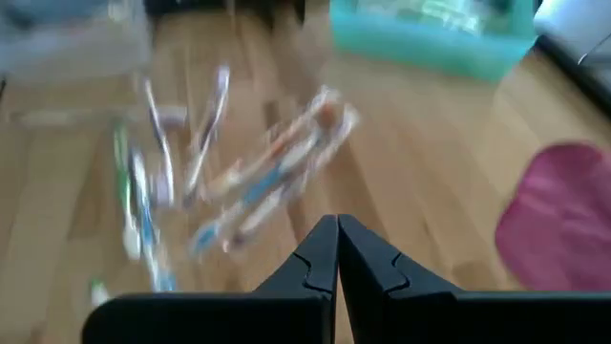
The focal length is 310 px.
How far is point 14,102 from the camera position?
1.253 ft

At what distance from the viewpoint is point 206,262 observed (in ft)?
0.930

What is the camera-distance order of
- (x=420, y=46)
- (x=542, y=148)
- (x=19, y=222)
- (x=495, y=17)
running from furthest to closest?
1. (x=495, y=17)
2. (x=420, y=46)
3. (x=542, y=148)
4. (x=19, y=222)

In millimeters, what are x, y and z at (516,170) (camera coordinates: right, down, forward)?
(226, -1, 341)

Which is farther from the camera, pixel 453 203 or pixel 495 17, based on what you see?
pixel 495 17

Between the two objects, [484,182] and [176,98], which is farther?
[176,98]

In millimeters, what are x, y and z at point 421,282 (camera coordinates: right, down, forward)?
(21, 22, 60)

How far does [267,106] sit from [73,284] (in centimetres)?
26.5

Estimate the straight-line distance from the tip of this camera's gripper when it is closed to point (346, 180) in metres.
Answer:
0.225

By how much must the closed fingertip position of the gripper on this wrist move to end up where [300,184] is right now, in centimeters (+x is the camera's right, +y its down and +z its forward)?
(-2.3, -0.4, 21.6)

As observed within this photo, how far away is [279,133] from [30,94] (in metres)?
0.327

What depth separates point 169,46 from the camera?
44.5 cm

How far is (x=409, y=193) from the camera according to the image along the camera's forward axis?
0.325 meters

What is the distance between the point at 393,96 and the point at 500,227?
0.196 metres

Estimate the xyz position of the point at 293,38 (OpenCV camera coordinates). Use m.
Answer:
(-0.028, -0.196, 0.457)

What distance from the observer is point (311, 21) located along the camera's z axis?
48.1 cm

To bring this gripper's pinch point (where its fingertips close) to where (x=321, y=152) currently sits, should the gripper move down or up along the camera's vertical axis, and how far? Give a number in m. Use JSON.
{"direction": "up", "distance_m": 0.040}

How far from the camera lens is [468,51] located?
0.383 metres

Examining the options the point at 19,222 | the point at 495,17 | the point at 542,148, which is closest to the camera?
the point at 19,222

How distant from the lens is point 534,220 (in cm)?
30.7

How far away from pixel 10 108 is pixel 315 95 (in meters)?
0.376

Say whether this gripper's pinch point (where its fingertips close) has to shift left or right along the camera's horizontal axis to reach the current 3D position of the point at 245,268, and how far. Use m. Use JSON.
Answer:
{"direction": "left", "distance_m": 0.071}

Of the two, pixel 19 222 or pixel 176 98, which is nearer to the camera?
pixel 19 222

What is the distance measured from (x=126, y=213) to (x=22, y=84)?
269 millimetres

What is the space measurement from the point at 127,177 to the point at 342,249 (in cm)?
30.7

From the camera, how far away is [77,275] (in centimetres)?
27.5

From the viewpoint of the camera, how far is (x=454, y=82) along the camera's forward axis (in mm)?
414
